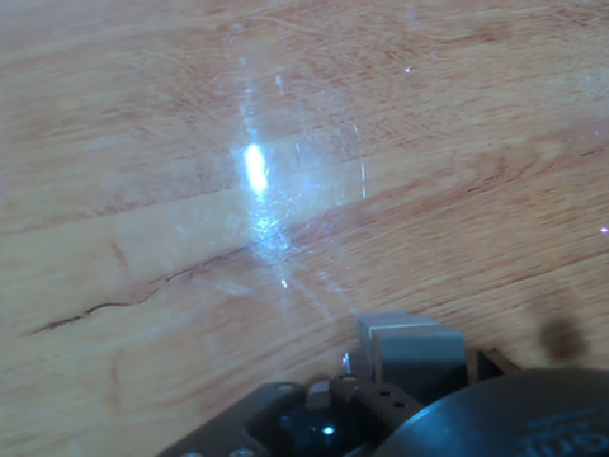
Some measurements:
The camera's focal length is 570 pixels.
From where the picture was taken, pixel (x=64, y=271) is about 0.350 metres away.
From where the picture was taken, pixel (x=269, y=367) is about 0.347 metres away.
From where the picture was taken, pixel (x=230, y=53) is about 0.355 metres away.
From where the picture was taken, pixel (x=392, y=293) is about 0.348 metres away.
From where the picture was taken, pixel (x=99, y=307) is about 0.349 metres away.
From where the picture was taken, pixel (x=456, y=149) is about 0.352 metres away.
